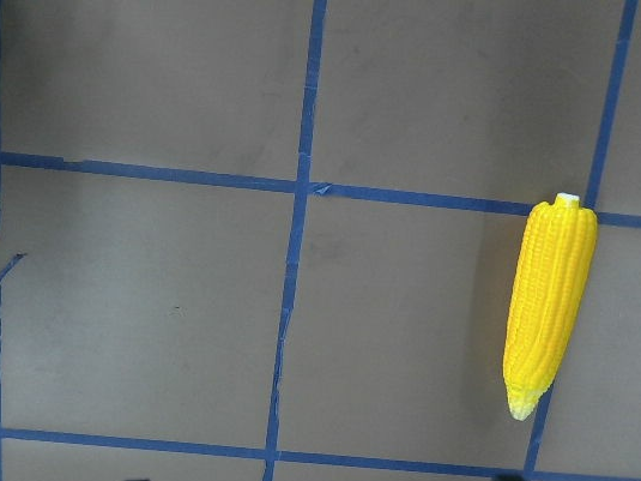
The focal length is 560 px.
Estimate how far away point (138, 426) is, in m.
0.494
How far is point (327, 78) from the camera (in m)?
0.429
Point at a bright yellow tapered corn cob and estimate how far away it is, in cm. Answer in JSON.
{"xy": [560, 230], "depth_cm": 41.4}
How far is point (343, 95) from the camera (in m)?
0.432
